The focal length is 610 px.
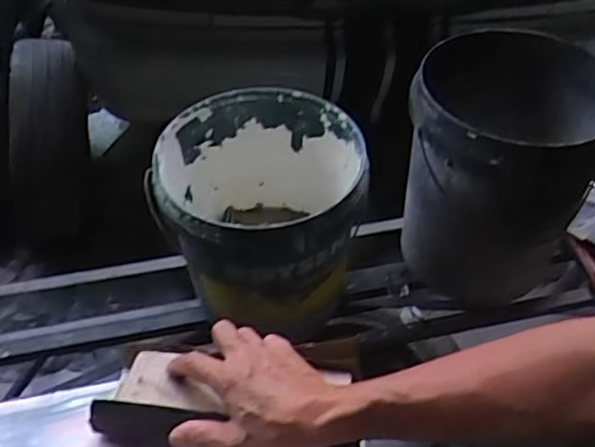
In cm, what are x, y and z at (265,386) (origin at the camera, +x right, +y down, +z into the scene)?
(-2.5, 12.8, 48.0)

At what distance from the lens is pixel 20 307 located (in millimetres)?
1597

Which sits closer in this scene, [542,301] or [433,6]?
[542,301]

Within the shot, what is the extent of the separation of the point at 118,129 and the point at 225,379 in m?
1.61

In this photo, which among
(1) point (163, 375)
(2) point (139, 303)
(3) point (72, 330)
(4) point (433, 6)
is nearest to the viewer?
(1) point (163, 375)

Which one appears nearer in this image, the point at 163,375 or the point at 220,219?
the point at 163,375

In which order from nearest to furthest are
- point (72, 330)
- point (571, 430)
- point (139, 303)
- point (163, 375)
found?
point (571, 430) < point (163, 375) < point (72, 330) < point (139, 303)

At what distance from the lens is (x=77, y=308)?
1.62 meters

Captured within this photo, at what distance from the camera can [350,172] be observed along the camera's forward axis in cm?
90.8

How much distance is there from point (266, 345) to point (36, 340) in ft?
2.14

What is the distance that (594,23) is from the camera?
1395mm

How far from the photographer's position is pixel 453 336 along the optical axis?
103.3 centimetres

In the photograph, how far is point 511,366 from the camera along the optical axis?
0.42 metres

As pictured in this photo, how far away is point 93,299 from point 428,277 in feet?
3.16

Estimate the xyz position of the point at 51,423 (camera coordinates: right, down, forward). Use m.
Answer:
(-0.224, 0.182, 0.551)

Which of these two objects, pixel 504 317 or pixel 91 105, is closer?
pixel 504 317

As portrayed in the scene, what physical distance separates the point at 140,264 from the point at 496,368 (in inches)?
31.68

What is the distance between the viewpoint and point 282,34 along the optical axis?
1294 millimetres

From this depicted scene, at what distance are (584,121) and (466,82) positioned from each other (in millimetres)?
194

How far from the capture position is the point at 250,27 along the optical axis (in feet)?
4.16

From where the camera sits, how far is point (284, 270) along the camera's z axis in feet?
2.75

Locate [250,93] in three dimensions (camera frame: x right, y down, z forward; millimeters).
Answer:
(-70, -194, 913)

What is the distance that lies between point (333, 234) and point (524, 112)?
1.152 feet
